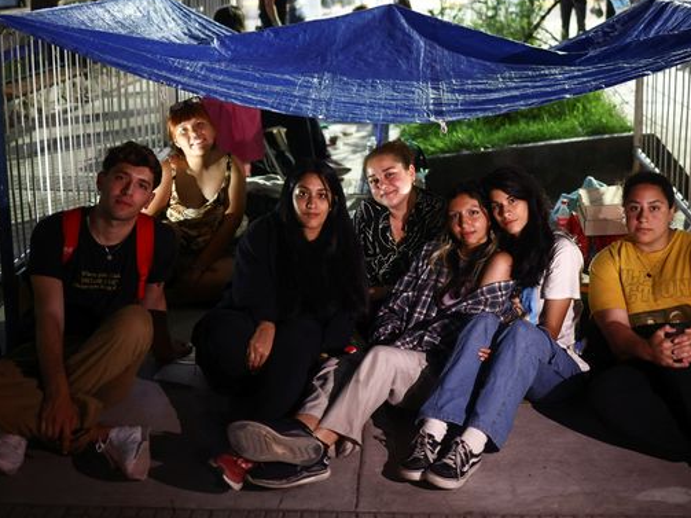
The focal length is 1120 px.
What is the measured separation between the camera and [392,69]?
4.95 meters

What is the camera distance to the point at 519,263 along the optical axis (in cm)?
462

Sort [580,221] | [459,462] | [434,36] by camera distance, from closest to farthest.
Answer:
[459,462] < [434,36] < [580,221]

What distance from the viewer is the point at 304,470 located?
4.15 m

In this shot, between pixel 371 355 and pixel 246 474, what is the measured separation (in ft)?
2.19

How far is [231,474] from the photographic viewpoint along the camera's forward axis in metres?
4.11

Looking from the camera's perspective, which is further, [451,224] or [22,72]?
[22,72]

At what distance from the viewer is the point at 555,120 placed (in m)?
9.82

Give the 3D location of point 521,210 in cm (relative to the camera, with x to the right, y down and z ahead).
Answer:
(73, -20, 462)

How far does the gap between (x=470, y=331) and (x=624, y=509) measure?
89 cm

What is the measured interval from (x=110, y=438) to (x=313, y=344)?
89 cm

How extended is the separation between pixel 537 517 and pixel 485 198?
53.7 inches

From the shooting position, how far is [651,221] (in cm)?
445

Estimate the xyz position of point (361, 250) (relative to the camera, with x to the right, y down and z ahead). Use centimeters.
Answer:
(7, -4, 481)

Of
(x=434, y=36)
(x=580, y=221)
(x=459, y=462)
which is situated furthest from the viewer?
(x=580, y=221)

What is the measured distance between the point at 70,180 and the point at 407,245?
2316 millimetres

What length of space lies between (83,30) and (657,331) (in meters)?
2.64

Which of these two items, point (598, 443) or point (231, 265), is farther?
point (231, 265)

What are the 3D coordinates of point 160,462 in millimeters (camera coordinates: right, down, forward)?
(-717, 787, 4376)

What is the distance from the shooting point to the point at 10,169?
17.1ft

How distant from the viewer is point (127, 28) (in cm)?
569

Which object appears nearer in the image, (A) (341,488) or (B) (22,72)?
(A) (341,488)

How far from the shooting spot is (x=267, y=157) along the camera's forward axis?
8.34 metres
